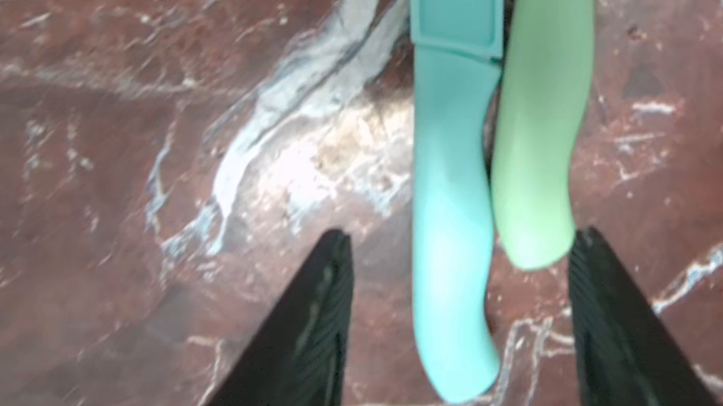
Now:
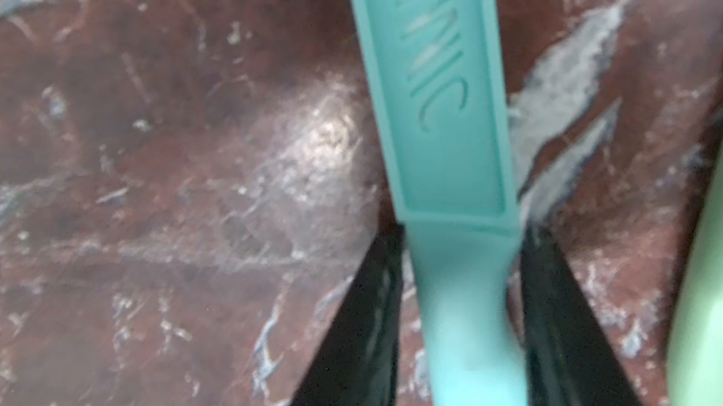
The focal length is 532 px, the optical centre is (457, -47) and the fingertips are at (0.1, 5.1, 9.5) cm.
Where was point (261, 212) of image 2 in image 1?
[159, 40]
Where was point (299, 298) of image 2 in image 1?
[189, 126]
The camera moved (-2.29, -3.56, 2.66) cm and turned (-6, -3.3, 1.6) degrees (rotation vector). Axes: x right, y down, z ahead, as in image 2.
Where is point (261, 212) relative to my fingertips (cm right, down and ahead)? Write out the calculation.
Match in image 1: (159, 40)
Lens distortion: small
With the camera's turn undone = (159, 40) rotated by (6, 3.3, -1.6) degrees = (203, -11)
Shift in y = -11 - 212 = -223 px
Pixels from centre = -11 - (-47) = 36 px
Depth = (focal length · move down - pixels from centre · move ahead) / shift = (532 · (-3.56) - 36 · 2.66) / (-223) = (-1893.92 - 95.76) / (-223) = -1989.68 / (-223) = 8.9 cm
Right of the camera ≈ -3.3 cm
Down from the camera ≈ 4.1 cm
From the fingertips = (right, down, depth) - fingertips = (-3.3, 4.1, 8.9) - (0.1, 5.1, 9.5) = (-3.4, -1.0, -0.6) cm
If I closed now, would that point be between the fingertips? maybe
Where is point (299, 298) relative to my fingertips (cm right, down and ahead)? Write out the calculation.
Match in image 1: (189, 126)
Lens distortion: small
With the camera's turn undone = (189, 126) rotated by (6, 3.3, -1.6) degrees = (237, 69)
Shift in y = 69 - 298 = -229 px
Pixels from centre = 69 - (-47) = 116 px
Depth = (focal length · move down - pixels from centre · move ahead) / shift = (532 · (-3.56) - 116 · 2.66) / (-229) = (-1893.92 - 308.56) / (-229) = -2202.48 / (-229) = 9.6 cm
Right of the camera ≈ -2.8 cm
Down from the camera ≈ 5.8 cm
From the fingertips = (right, down, depth) - fingertips = (-2.8, 5.8, 9.6) - (0.1, 5.1, 9.5) = (-2.9, 0.7, 0.1) cm
If I closed now, would that point be between the fingertips? maybe
